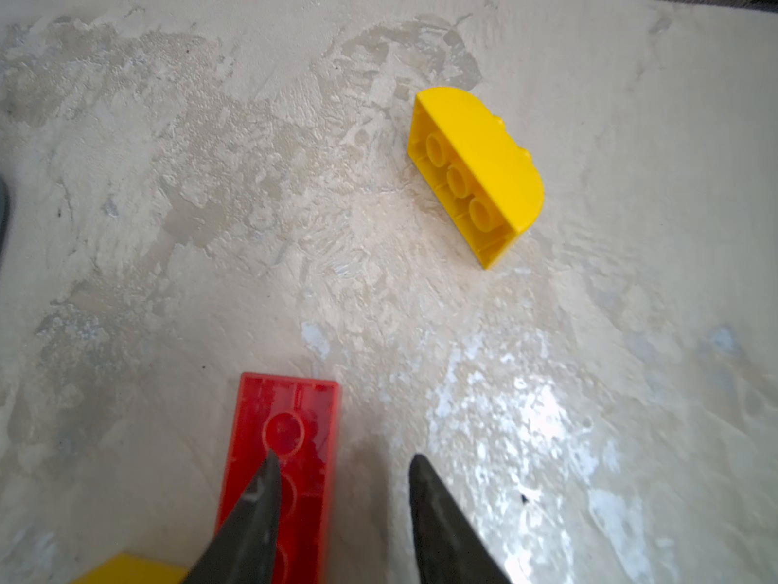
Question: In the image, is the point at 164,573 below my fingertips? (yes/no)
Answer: yes

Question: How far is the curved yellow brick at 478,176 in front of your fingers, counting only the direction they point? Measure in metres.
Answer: 0.053 m

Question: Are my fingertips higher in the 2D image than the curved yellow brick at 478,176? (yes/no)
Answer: no

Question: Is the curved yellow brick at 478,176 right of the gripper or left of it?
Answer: right

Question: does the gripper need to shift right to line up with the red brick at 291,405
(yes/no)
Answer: no

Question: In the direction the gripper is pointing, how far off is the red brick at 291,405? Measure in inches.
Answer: 0.6 in

